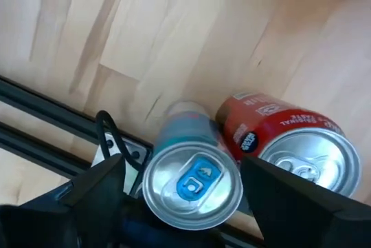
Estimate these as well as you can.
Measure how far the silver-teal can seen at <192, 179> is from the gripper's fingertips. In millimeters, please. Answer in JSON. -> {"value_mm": 16}
